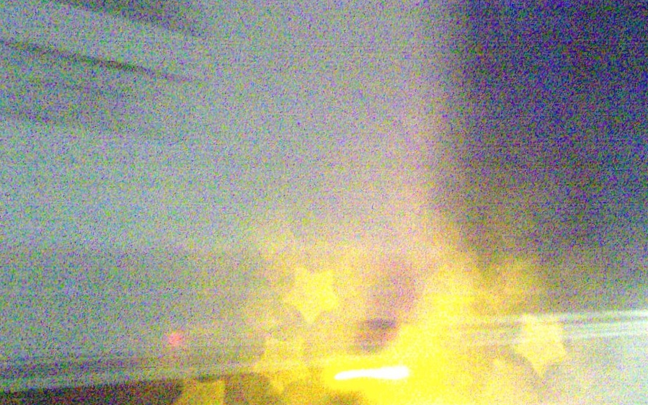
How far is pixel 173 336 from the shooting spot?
10.4 ft

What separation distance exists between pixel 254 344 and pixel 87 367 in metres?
0.72

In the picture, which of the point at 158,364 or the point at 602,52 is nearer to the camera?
the point at 602,52

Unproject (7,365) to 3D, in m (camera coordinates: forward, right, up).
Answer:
(2.83, -1.15, -0.59)

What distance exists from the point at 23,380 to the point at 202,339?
70 centimetres

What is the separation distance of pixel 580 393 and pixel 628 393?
1.99 ft

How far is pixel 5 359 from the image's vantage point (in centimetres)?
284

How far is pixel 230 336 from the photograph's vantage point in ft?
10.9

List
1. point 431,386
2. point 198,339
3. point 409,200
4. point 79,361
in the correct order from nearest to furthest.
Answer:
point 79,361 < point 198,339 < point 431,386 < point 409,200

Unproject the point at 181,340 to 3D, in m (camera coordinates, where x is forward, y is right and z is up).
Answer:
(3.19, -0.60, -0.58)

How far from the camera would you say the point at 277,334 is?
135 inches

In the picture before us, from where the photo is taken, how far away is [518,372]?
1073 cm

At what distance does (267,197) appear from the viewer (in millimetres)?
3549

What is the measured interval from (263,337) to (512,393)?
20.3 feet

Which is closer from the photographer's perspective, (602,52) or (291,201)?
(602,52)

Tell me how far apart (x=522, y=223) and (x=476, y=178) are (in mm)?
32914

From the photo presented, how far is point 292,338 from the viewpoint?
349cm

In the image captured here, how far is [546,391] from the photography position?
8.67 metres

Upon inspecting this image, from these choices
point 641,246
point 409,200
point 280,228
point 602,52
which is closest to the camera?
point 602,52

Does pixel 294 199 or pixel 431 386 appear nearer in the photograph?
pixel 294 199

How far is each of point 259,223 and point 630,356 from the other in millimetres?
11295

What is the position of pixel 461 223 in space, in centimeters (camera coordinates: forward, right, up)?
(4011, 780, -106)

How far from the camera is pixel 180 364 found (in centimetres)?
315
